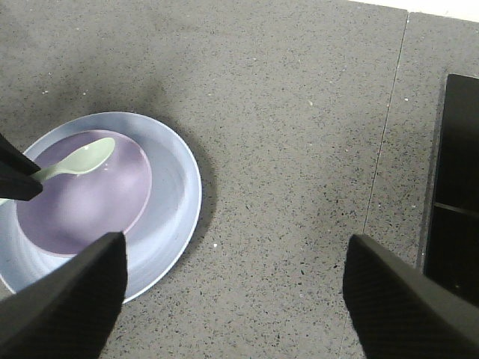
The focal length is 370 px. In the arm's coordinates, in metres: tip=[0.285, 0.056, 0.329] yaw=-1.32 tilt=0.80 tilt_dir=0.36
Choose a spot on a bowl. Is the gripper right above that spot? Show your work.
Bowl: at (77, 209)
Where the gripper would land: (260, 311)
Offset right in the picture ~ -0.199 m
Offset up in the picture ~ 0.103 m
Picture right, in the arm's axes = (cos(yaw), sin(yaw)) = (cos(-1.32), sin(-1.32)) = (0.248, -0.969)
Picture up, in the arm's axes = (-sin(yaw), cos(yaw)) = (0.969, 0.248)
Move = offset right * picture right + offset up * picture up = -0.199 * (0.248, -0.969) + 0.103 * (0.969, 0.248) = (0.050, 0.218) m
New position = tip + move = (0.285, 0.056) + (0.050, 0.218) = (0.335, 0.274) m
Distance to move = sqrt(0.050**2 + 0.218**2) = 0.224 m
Lined up (within 0.02 m)? 0.224 >= 0.02, so no
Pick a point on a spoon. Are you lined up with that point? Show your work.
Spoon: at (90, 156)
Where the gripper would land: (260, 311)
Offset right in the picture ~ -0.160 m
Offset up in the picture ~ 0.133 m
Picture right, in the arm's axes = (cos(yaw), sin(yaw)) = (cos(-1.32), sin(-1.32)) = (0.248, -0.969)
Picture up, in the arm's axes = (-sin(yaw), cos(yaw)) = (0.969, 0.248)
Move = offset right * picture right + offset up * picture up = -0.160 * (0.248, -0.969) + 0.133 * (0.969, 0.248) = (0.089, 0.188) m
New position = tip + move = (0.285, 0.056) + (0.089, 0.188) = (0.374, 0.244) m
Distance to move = sqrt(0.089**2 + 0.188**2) = 0.208 m
Lined up (within 0.02 m)? 0.208 >= 0.02, so no
